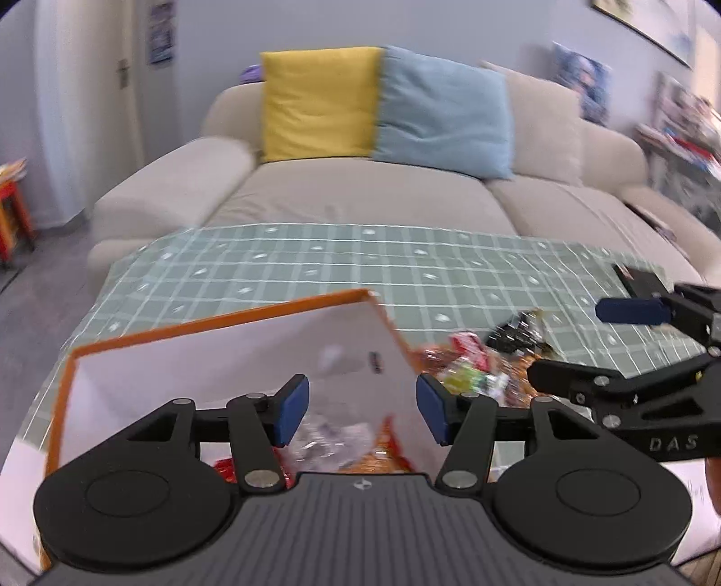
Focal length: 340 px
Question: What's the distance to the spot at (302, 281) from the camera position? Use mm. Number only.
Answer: 512

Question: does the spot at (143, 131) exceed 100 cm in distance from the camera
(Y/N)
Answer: Y

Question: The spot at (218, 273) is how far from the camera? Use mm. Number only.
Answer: 522

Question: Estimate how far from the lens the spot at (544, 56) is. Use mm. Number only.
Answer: 1011

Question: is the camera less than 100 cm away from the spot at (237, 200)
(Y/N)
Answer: Y

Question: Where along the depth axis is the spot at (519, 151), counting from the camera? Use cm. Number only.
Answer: 98

